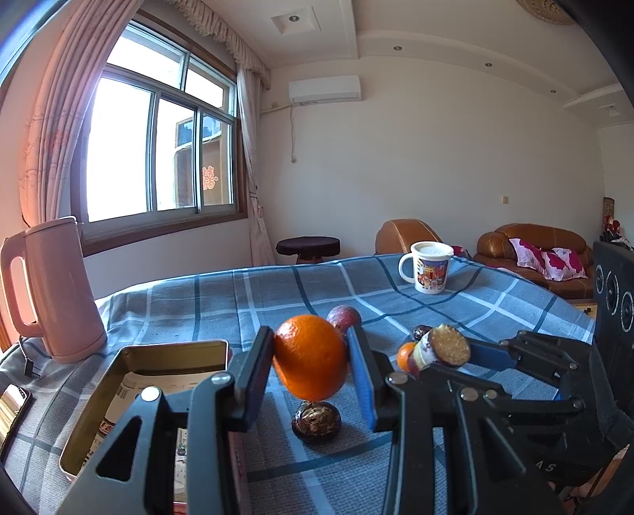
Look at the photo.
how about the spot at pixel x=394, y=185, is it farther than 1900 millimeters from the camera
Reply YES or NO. YES.
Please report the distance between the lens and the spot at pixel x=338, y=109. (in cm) The depth is 225.4 centimeters.
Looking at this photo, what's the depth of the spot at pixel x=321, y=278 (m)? Its depth is about 0.519 meters.
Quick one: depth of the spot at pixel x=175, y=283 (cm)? Around 45.2 centimeters.
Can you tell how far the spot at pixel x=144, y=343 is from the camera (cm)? 31.6 centimeters or so.
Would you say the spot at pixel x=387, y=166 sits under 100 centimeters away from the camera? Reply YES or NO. NO.
